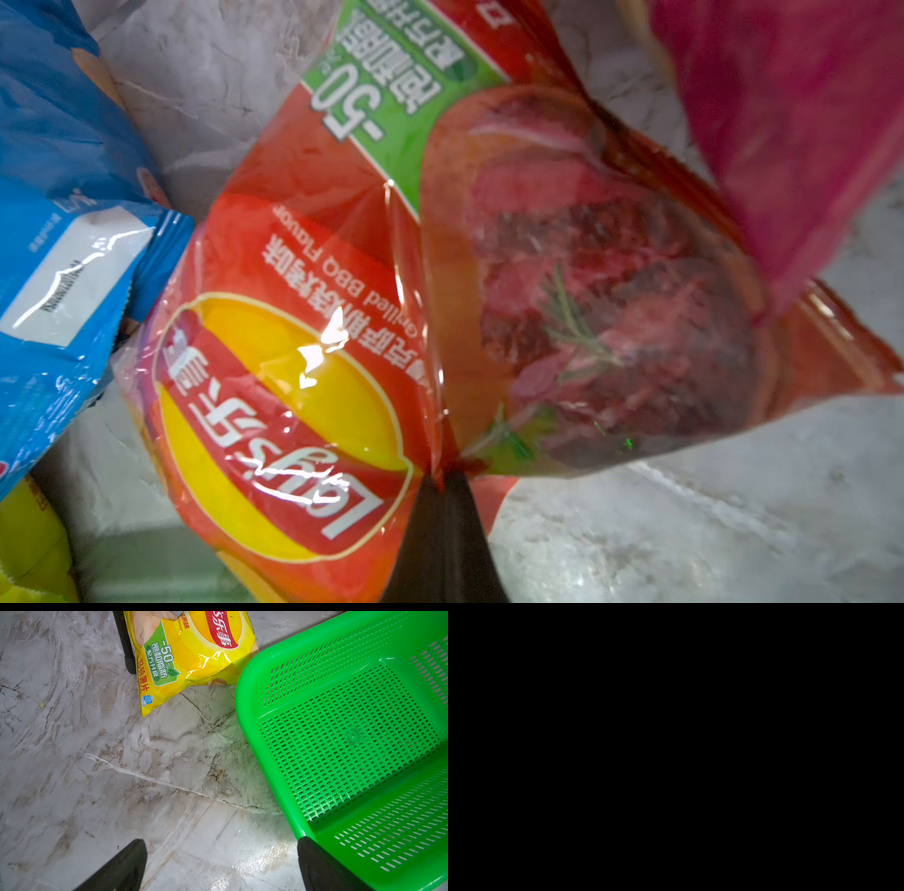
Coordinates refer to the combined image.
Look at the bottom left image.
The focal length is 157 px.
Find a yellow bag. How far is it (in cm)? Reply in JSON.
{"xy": [193, 651], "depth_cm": 19.4}
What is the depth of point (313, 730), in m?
0.26
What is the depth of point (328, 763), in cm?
24.8
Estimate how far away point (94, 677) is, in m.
0.27
